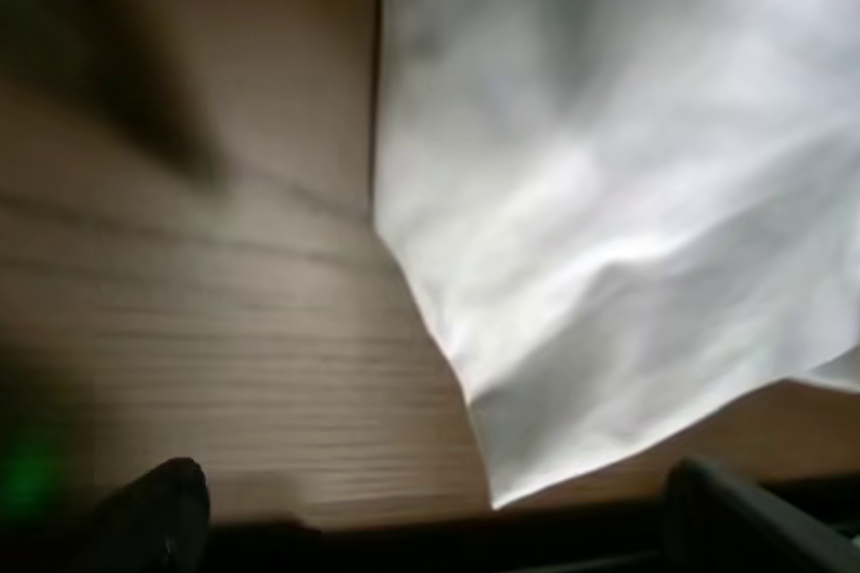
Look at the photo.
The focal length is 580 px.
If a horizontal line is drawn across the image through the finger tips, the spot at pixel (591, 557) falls below it.
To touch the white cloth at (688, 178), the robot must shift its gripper 0.068 meters right, 0.030 meters up and 0.079 meters forward.
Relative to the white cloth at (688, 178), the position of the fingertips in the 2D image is lower.
